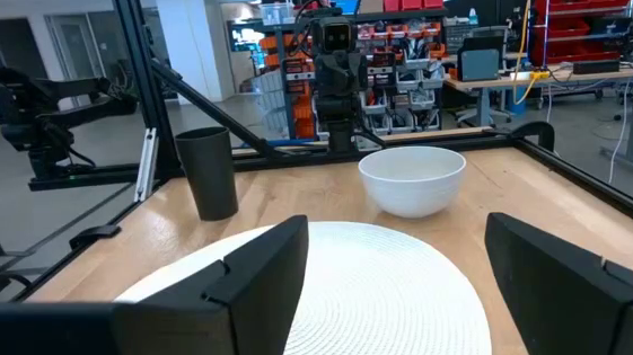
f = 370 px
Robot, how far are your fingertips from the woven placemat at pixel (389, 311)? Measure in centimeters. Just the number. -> 25.4
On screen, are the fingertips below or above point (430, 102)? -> below
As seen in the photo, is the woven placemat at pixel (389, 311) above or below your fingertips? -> below
